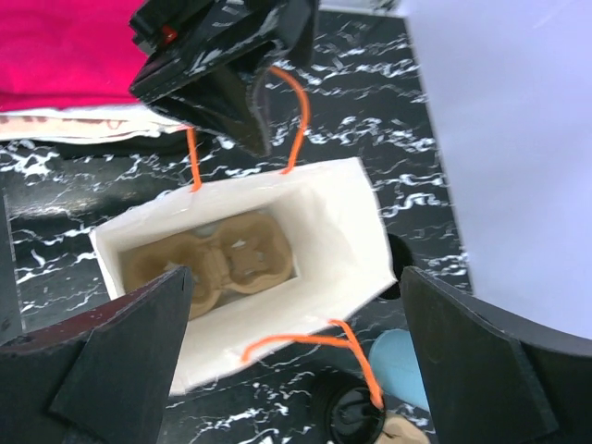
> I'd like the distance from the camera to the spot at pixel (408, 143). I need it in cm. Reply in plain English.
Seen from the camera, the spot at pixel (408, 143) lies at a depth of 68.6 centimetres.
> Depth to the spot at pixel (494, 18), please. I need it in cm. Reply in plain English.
The spot at pixel (494, 18) lies at roughly 56.2 centimetres from the camera.
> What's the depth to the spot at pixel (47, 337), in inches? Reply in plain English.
The distance from the camera to the spot at pixel (47, 337) is 3.0 inches.
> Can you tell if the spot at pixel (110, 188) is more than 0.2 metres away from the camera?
yes
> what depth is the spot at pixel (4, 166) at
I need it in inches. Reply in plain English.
From where the picture was taken, the spot at pixel (4, 166) is about 17.3 inches away.
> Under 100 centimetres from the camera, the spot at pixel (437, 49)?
yes
